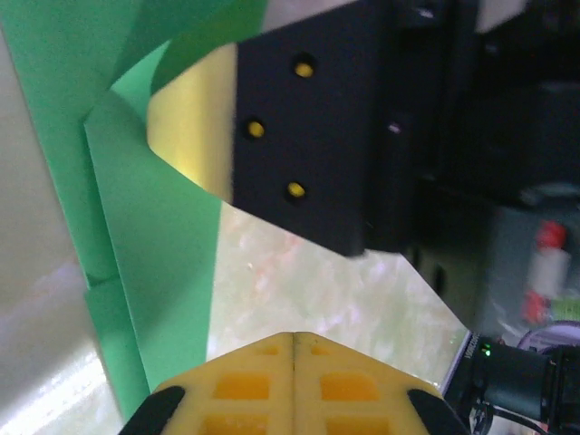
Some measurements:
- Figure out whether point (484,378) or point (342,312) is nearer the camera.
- Should be point (342,312).
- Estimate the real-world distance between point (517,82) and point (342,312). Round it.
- It comes to 6in.
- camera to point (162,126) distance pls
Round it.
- Maybe 4in.
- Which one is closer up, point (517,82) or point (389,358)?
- Point (517,82) is nearer the lens.
